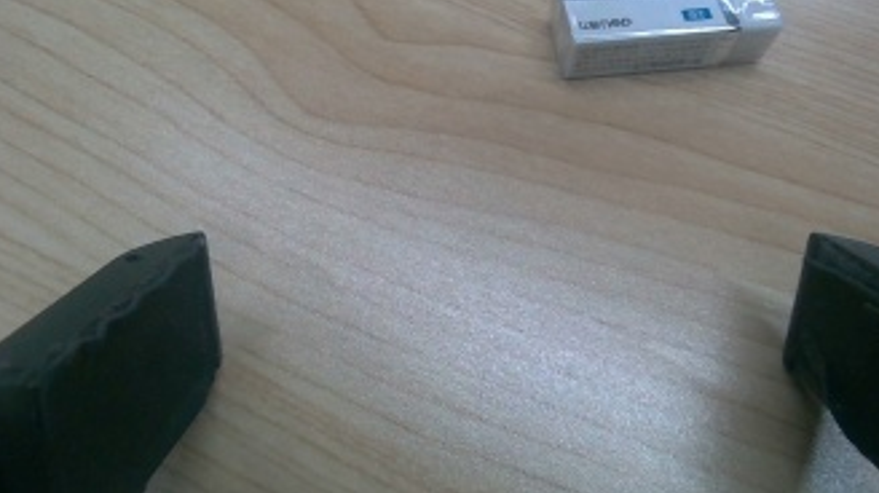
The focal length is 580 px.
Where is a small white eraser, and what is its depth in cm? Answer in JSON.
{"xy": [676, 20], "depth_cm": 11.4}
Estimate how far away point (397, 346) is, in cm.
9.7
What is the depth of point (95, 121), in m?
0.117
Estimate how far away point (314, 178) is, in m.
0.111
